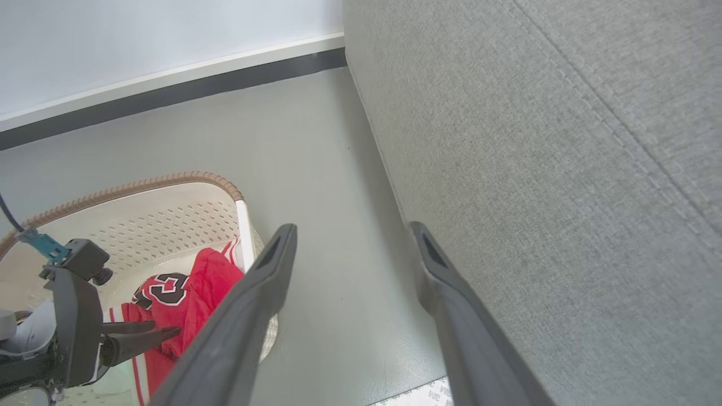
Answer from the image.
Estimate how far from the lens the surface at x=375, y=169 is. Approx. 0.46 m.
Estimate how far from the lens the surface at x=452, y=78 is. Approx. 0.17 m.
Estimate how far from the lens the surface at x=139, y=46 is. Approx. 0.45 m.
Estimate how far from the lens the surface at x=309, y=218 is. Approx. 0.44 m.
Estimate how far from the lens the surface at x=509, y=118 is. Approx. 0.13 m.
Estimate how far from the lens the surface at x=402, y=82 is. Approx. 0.22 m.
